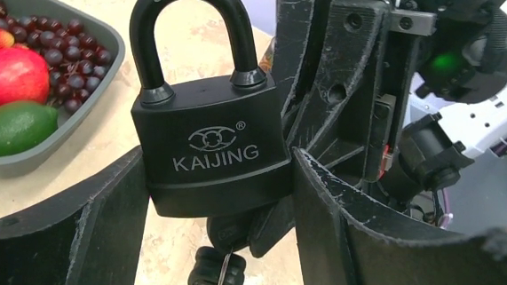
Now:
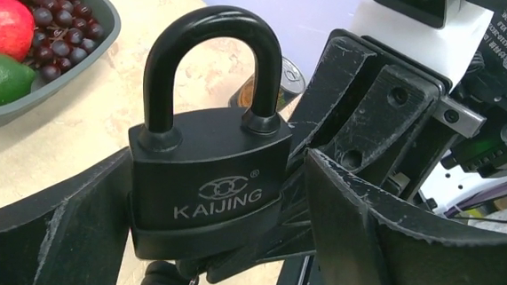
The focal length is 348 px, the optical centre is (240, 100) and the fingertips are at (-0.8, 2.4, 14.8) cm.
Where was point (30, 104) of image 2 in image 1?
[62, 137]
